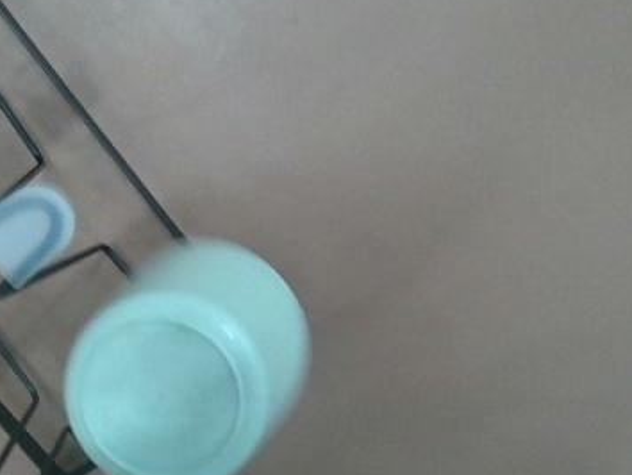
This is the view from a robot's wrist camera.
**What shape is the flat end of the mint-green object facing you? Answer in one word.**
Round

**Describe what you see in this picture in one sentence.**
A mint-green cup sits upside down at the edge of a black wire rack, with a light blue rounded object at the left edge, all against a plain greyish-brown surface.

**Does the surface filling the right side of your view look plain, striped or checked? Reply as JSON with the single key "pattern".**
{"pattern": "plain"}

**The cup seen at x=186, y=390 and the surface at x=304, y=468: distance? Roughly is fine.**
7 inches

